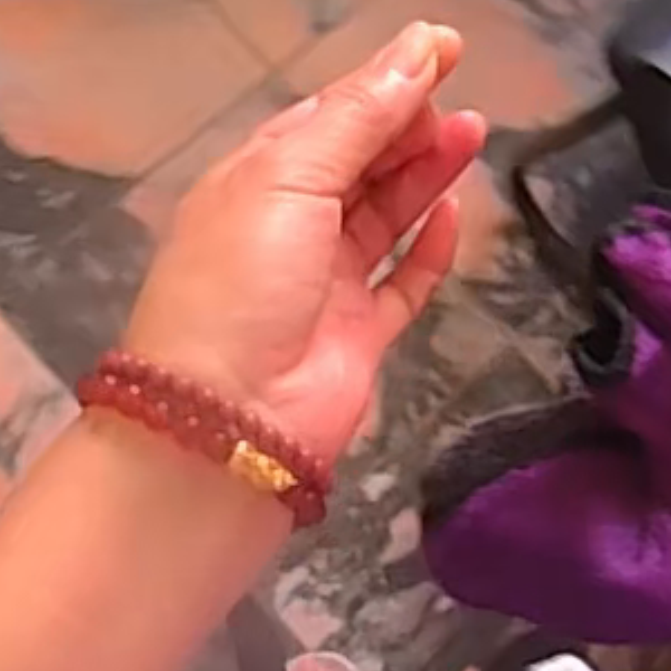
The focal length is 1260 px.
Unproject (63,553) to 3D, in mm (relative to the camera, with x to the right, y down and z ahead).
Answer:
(-63, 51, 297)

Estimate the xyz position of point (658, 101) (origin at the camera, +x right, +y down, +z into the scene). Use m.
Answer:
(0.257, -0.185, 0.994)

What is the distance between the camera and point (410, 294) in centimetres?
39.8

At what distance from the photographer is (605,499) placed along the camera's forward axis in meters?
0.41

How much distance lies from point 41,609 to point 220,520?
0.154 feet

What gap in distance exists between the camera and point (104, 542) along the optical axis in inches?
11.78

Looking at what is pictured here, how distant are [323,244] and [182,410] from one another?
5.7 centimetres

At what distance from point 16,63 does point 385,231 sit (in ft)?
3.60

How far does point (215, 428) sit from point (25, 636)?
0.210 ft

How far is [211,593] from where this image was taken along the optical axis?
31.7cm

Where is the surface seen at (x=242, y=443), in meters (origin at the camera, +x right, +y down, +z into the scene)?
(-0.022, 0.026, 0.305)

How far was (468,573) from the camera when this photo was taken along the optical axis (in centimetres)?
44.9

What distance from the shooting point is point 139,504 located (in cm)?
30.2

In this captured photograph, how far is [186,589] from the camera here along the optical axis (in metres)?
0.31

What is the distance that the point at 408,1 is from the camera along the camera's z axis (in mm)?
1419

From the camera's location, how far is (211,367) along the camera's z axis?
0.31m
